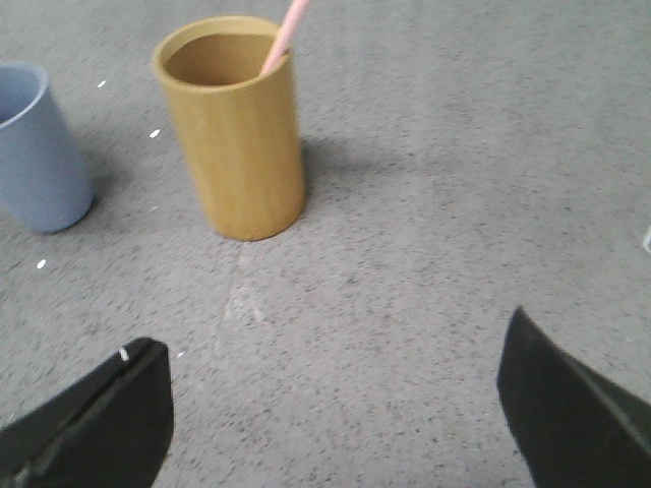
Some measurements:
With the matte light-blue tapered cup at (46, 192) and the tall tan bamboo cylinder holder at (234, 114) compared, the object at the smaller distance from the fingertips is the tall tan bamboo cylinder holder.
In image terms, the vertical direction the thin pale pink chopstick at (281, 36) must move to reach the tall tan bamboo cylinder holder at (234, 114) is down.
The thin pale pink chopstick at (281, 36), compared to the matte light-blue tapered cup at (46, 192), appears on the right side in the image.
